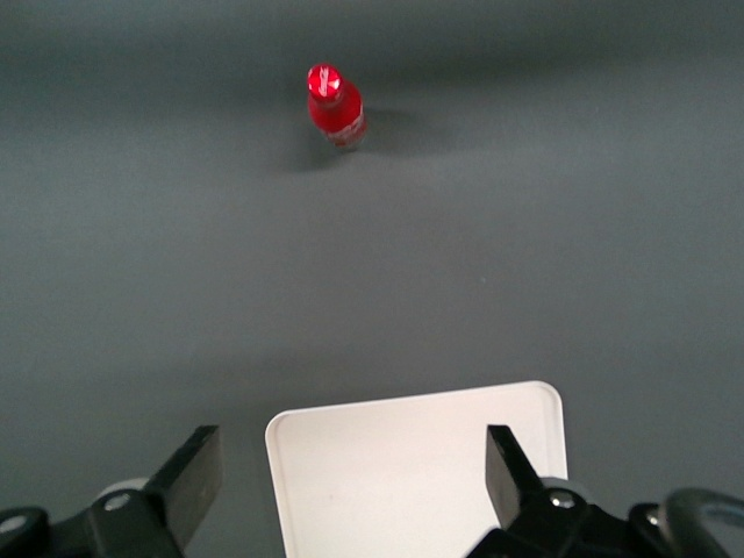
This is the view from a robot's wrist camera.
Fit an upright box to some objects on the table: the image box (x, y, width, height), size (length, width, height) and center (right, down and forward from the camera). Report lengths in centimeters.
- red bottle: [307, 64, 59, 85]; [4.9, 4.7, 16.0]; [-3.0, -16.2, 45.1] cm

